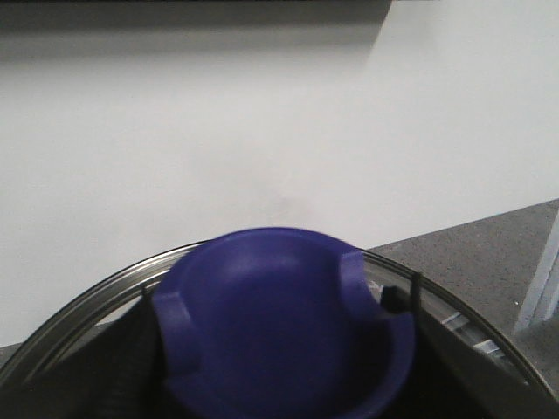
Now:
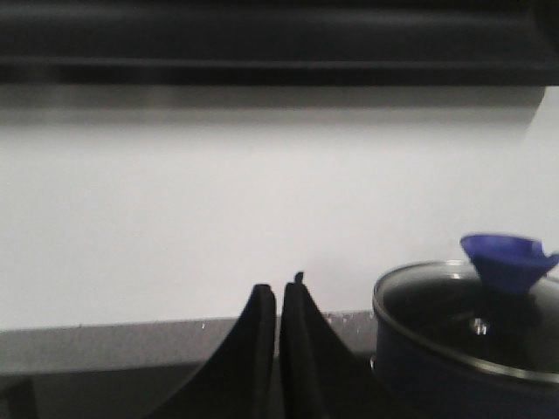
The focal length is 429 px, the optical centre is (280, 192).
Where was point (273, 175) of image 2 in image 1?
[12, 145]
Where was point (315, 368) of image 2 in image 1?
on the gripper
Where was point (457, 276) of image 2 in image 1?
hidden
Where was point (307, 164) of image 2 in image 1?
[68, 124]
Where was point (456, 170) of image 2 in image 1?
[288, 115]
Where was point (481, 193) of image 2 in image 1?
[319, 140]
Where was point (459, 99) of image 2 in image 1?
[287, 17]
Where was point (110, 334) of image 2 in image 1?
out of view
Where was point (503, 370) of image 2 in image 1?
out of view
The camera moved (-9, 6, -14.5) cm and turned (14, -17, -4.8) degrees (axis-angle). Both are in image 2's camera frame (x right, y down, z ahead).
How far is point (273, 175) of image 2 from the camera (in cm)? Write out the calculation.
Match in image 1: (12, 145)
Lens distortion: small
Corrected for the turn = (12, 145) rotated by (-14, 17, 4.8) degrees = (166, 236)
Shift in x = 166 - 273 = -107 px
Pixels from centre = 166 - 280 = -114 px
Depth = (focal length * move right - pixels from centre * move ahead) / shift = (429 * (-9) - (-114) * (-14.5)) / (-107) = (-3861 - 1653) / (-107) = -5514 / (-107) = 51.5 cm
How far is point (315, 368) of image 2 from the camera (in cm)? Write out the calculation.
Match in image 1: it moves with the camera, so can't triangulate
Depth by eye: about 7.4 cm
